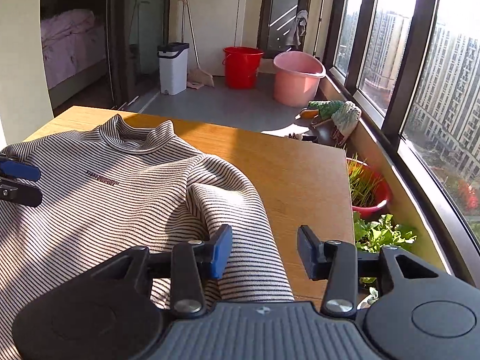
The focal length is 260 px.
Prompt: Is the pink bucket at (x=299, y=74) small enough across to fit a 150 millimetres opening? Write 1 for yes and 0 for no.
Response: 0

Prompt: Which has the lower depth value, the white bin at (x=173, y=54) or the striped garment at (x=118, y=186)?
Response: The striped garment.

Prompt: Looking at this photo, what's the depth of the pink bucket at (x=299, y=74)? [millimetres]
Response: 1751 millimetres.

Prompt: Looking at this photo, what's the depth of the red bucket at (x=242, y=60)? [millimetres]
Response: 1969 millimetres.

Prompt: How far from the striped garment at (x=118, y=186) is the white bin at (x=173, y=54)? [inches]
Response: 68.1 inches.

